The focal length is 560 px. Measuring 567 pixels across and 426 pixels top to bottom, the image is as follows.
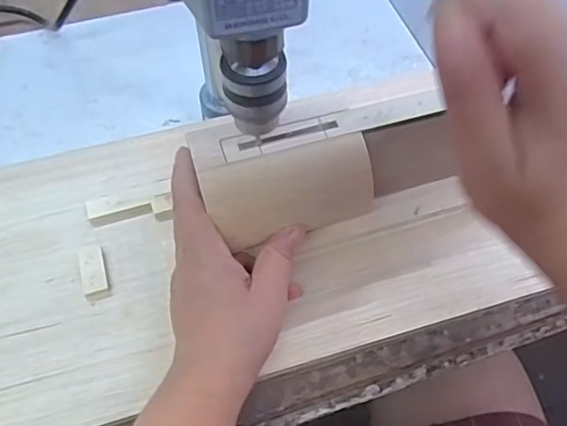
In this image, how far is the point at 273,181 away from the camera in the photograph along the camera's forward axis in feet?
1.05

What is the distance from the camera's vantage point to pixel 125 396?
0.33 meters

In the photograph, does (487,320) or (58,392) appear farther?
(487,320)

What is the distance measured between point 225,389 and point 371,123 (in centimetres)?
17.4

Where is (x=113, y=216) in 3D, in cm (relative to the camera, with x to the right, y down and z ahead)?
(-12.0, 0.3, 39.4)

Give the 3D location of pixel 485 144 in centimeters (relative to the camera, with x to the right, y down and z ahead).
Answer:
(7.2, -2.5, 19.9)

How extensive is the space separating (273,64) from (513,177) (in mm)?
127

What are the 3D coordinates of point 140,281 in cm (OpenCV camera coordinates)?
(-9.5, 4.5, 37.0)

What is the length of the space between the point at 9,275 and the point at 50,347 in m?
0.06

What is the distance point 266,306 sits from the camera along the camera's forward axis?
311 millimetres

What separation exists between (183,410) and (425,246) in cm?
19.2

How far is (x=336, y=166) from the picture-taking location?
32.8cm

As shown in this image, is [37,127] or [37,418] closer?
[37,418]

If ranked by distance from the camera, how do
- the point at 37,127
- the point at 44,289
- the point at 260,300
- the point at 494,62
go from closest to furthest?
1. the point at 494,62
2. the point at 260,300
3. the point at 44,289
4. the point at 37,127

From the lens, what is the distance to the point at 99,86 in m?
0.51

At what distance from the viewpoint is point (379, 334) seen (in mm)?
352

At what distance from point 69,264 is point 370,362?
21.8cm

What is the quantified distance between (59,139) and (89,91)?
5.9cm

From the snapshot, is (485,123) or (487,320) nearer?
(485,123)

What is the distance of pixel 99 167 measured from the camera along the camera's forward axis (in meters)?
0.43

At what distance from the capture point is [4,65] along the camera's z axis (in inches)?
20.62

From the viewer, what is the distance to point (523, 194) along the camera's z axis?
205 mm

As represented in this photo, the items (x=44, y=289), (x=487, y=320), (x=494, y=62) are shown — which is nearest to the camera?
(x=494, y=62)
